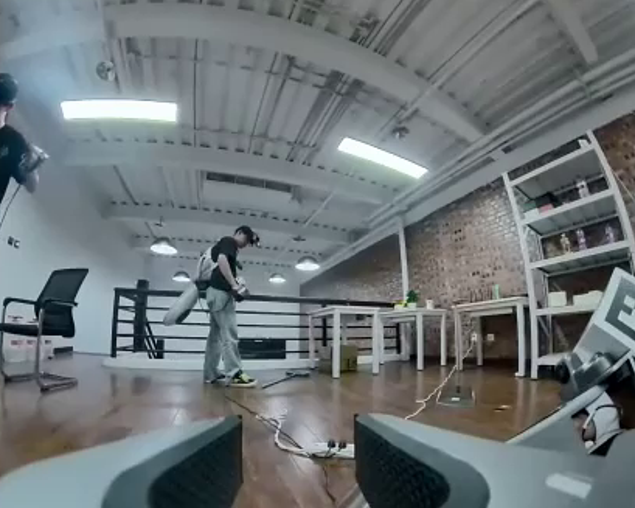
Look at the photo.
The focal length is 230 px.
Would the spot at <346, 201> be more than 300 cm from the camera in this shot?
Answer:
yes
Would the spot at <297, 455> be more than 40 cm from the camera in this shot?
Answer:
yes
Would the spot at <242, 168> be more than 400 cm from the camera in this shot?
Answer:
no
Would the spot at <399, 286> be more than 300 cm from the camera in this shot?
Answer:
yes
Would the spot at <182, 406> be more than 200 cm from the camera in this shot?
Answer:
no
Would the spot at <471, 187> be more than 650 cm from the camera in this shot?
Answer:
no
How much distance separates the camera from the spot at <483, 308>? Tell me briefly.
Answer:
212 cm.
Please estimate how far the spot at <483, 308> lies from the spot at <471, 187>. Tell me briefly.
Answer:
186 cm or so.
